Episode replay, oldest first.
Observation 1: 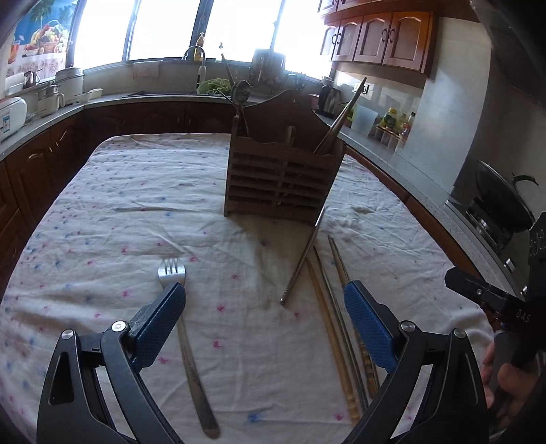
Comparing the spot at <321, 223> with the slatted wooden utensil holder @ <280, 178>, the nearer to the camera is the slatted wooden utensil holder @ <280, 178>.
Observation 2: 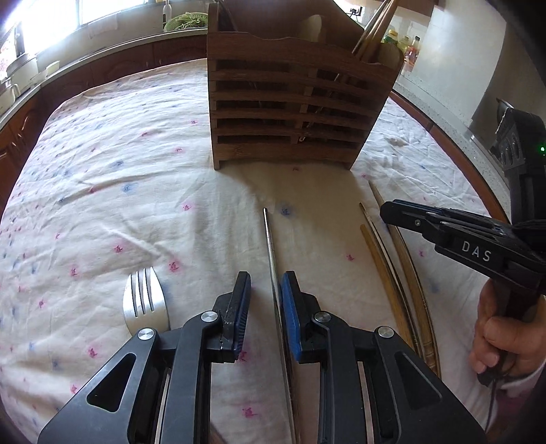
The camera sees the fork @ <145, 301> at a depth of 10.2 centimeters.
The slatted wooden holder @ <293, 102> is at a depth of 13.6 centimeters.
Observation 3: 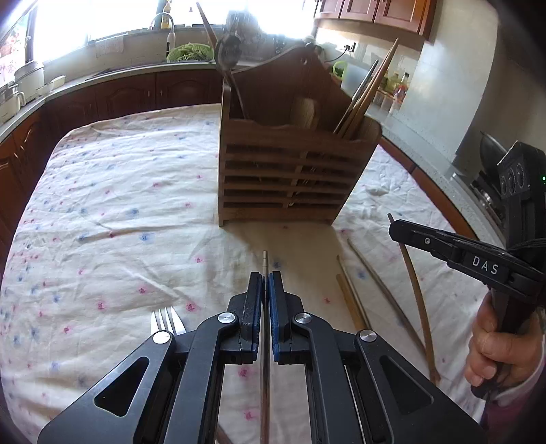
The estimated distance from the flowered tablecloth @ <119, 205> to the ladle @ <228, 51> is 20.5 centimeters.
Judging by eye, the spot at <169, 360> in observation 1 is 13.6 centimeters from the camera.
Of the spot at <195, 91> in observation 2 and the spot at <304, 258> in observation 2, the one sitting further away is the spot at <195, 91> in observation 2.
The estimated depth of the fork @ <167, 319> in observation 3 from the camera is 14.5 centimeters.
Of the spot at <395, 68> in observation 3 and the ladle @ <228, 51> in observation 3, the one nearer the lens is the ladle @ <228, 51> in observation 3.
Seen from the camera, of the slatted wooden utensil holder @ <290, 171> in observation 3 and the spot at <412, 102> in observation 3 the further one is the spot at <412, 102> in observation 3.
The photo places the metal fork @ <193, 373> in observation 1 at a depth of 13.3 centimeters.
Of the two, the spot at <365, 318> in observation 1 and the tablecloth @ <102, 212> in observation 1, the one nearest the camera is the spot at <365, 318> in observation 1.
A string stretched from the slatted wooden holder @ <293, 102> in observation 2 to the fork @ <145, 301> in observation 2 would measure 16.5 centimeters.
